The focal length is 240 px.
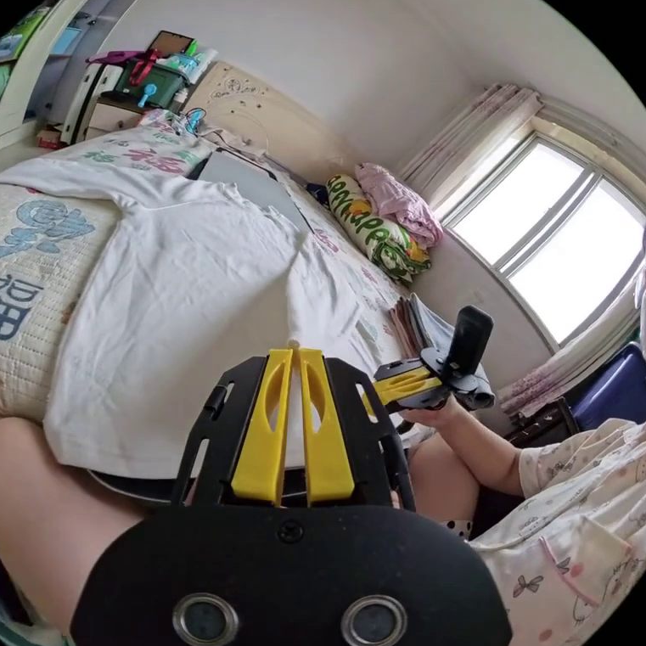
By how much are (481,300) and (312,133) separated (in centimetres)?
292.4

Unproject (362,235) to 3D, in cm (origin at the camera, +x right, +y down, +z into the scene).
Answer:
(39.0, -85.4, 225.4)

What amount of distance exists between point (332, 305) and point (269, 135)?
3.034 m

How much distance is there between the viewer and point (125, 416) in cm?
22.6

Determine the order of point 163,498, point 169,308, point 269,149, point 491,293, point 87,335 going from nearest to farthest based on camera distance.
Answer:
1. point 163,498
2. point 87,335
3. point 169,308
4. point 491,293
5. point 269,149

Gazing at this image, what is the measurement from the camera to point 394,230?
7.229ft

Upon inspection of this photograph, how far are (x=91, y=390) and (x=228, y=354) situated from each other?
24.6 centimetres

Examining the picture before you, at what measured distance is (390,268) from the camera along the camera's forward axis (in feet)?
8.048

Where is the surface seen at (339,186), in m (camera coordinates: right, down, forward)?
(0.233, -1.722, 2.760)

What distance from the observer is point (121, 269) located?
14.12 inches

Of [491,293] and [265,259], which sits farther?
[491,293]

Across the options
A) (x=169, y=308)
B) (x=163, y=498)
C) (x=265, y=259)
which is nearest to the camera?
(x=163, y=498)

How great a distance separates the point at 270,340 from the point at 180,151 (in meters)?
1.495

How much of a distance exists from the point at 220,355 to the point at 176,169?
1112mm

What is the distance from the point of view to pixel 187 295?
0.434 meters

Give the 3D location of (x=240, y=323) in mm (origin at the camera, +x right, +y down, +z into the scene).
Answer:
(-176, -2, 491)

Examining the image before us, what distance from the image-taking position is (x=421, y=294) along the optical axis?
8.604ft

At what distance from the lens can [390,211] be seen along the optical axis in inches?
87.26

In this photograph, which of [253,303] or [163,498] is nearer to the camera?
[163,498]

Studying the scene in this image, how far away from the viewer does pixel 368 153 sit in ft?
10.030

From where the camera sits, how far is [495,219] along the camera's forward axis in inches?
97.56

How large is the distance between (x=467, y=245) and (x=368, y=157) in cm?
195.0

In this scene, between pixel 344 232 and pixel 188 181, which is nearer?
pixel 188 181
